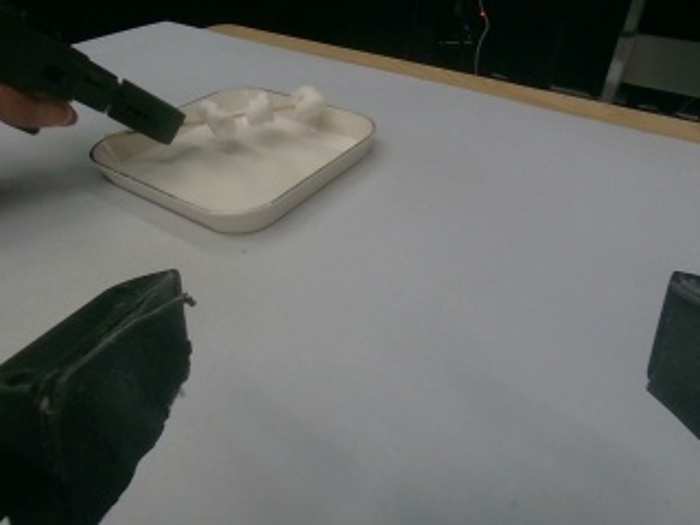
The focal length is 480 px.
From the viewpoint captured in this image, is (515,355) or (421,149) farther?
(421,149)

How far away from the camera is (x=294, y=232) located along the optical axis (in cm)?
26.9

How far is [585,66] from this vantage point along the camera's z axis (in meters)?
1.576

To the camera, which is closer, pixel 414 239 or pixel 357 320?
pixel 357 320

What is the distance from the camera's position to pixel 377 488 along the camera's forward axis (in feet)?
0.517

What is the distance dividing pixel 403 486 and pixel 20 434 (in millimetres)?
127

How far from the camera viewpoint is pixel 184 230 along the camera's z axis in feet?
0.894

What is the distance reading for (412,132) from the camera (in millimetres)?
364

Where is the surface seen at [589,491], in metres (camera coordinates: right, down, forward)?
(0.079, 0.076, 0.153)

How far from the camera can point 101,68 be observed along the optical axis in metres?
0.271

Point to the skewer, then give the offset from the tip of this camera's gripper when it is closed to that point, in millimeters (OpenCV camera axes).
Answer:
(254, 108), offset (-87, -126, 260)

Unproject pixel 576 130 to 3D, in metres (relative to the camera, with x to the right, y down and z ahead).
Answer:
(0.177, -0.103, 0.362)

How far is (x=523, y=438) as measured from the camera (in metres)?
0.169

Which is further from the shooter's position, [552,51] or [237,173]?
[552,51]

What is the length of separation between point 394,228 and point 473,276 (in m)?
0.056

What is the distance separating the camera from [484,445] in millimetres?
167

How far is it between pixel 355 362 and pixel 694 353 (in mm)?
137

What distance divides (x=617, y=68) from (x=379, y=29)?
779mm

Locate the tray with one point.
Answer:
(235, 206)
